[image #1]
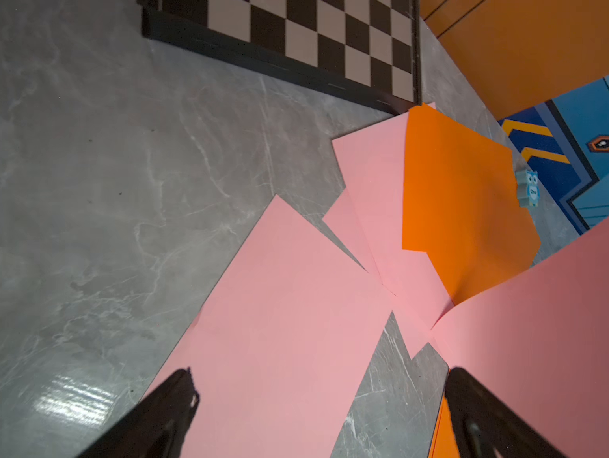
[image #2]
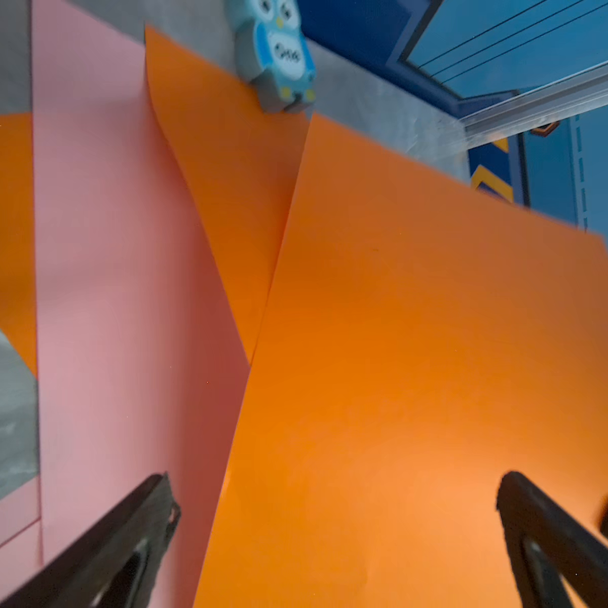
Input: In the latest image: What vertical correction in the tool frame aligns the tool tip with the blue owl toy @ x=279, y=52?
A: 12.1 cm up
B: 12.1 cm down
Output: A
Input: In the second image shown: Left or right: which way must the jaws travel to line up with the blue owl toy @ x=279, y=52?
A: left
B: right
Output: A
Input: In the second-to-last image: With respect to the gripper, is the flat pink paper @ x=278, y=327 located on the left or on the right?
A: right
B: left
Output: B
